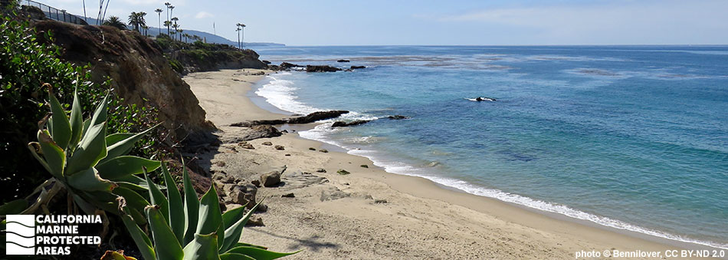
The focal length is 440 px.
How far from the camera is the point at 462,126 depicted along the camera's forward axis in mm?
28234

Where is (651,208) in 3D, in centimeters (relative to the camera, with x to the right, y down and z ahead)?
(921, 253, 1412)

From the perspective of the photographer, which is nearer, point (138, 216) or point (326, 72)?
point (138, 216)

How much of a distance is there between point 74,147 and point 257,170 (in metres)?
10.7

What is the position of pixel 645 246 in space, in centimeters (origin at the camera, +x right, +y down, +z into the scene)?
(720, 298, 1128)

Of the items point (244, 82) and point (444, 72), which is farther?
point (444, 72)

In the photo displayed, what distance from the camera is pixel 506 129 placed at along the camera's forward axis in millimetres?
27188

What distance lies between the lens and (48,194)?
125 inches

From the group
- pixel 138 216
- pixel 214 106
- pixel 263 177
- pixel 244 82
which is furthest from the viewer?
pixel 244 82

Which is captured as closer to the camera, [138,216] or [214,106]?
[138,216]

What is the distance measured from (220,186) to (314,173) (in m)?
4.91

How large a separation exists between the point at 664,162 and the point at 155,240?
2259 cm

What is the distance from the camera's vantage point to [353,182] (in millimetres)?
15023

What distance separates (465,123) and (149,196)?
87.9 feet

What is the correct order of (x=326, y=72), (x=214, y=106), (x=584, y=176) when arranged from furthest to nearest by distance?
(x=326, y=72) → (x=214, y=106) → (x=584, y=176)

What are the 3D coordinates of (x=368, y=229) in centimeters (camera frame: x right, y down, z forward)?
(10, 208, 921)

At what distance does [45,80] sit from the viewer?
4.54 metres

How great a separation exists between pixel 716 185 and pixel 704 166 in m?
3.21

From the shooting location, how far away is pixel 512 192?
1551 cm

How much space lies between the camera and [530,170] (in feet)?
59.5

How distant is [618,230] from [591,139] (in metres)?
13.3

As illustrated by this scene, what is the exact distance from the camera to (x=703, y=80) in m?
62.1

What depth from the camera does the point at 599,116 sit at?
32.1 meters
